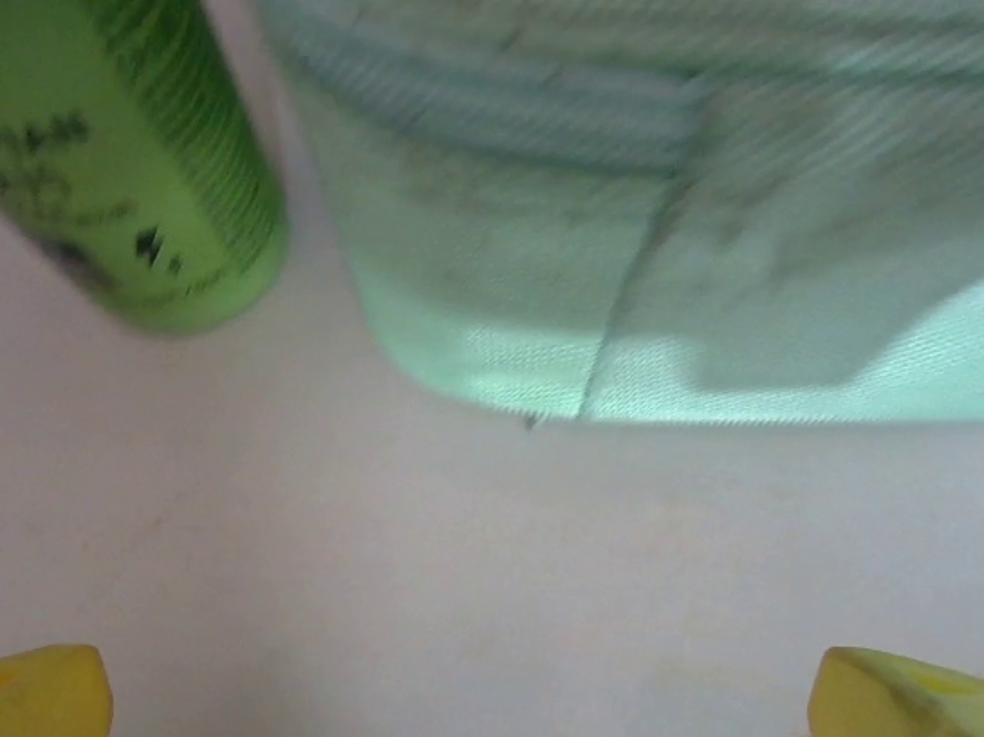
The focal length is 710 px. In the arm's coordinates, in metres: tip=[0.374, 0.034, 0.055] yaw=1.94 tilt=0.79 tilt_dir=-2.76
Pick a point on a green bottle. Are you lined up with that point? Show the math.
Green bottle: at (89, 114)
Going straight down, the gripper lands at: (462, 681)
Gap right in the image ≈ -0.053 m
Gap up in the image ≈ 0.076 m
Image right, in the arm's axes = (cos(yaw), sin(yaw)) = (cos(1.94), sin(1.94)) = (-0.361, 0.933)
Image up, in the arm's axes = (-sin(yaw), cos(yaw)) = (-0.933, -0.361)
Move = gap right × image right + gap up × image up = -0.053 × (-0.361, 0.933) + 0.076 × (-0.933, -0.361) = (-0.052, -0.077) m
Target = tip + move = (0.374, 0.034) + (-0.052, -0.077) = (0.322, -0.043) m
Distance to move = √((-0.052)² + (-0.077)²) = 0.093 m
Lined up (within 0.02 m)? 0.093 ≥ 0.02, so no
